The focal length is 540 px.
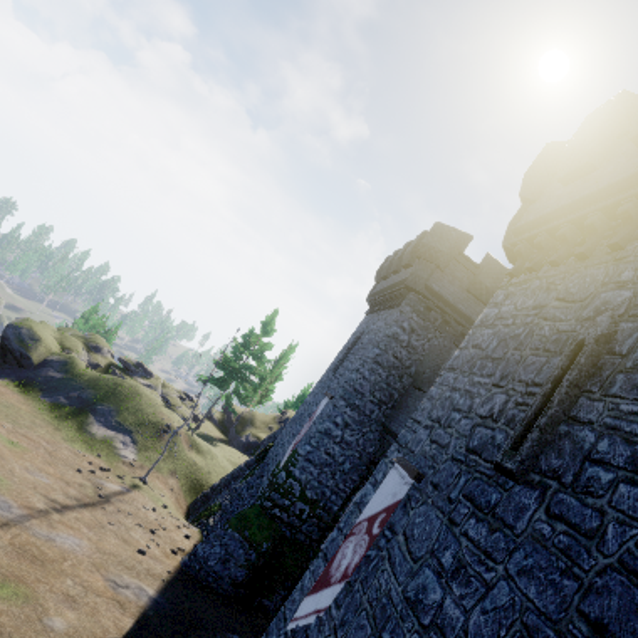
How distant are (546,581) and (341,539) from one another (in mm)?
6815

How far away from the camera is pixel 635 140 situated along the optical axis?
896 cm

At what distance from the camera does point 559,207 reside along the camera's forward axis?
35.5ft

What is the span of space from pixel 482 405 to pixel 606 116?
6.56m

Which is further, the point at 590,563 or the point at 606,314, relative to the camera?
the point at 606,314

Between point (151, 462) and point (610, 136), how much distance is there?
27.8 metres

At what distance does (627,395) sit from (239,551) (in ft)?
60.5

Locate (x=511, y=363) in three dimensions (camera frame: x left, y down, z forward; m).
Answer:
(-3.54, 0.82, 9.35)

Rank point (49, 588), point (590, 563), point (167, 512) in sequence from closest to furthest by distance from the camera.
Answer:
1. point (590, 563)
2. point (49, 588)
3. point (167, 512)

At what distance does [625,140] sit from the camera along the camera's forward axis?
32.8 feet

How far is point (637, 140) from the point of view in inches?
352

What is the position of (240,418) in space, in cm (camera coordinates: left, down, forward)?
(744, 1023, 5640)

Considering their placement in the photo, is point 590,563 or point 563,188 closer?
point 590,563

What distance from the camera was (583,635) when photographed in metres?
4.38

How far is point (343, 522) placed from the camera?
1204 cm

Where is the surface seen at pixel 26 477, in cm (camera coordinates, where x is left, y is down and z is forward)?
(1042, 583, 2152)

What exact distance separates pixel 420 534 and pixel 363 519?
2621 millimetres

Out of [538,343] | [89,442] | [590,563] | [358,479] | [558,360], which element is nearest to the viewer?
[590,563]

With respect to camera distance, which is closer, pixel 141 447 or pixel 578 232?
pixel 578 232

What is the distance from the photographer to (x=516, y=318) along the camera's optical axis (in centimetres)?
1053

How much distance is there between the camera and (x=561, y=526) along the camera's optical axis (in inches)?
216

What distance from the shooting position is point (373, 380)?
22.9 metres

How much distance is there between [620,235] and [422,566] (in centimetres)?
616
